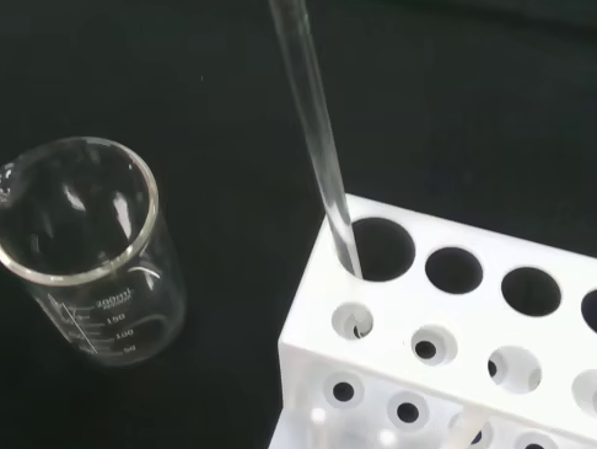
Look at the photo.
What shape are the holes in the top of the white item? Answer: Round
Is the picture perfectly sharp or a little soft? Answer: A little soft
Give the depth of the point at (156,161) relative to the camera. Answer in a sentence. Answer: In this image, the depth of the point at (156,161) is roughly 42.3 cm.
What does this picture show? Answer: A clear glass beaker with measurement markings stands on a dark surface next to a white test tube rack, with a clear glass rod or tube resting at one of the rack's holes.
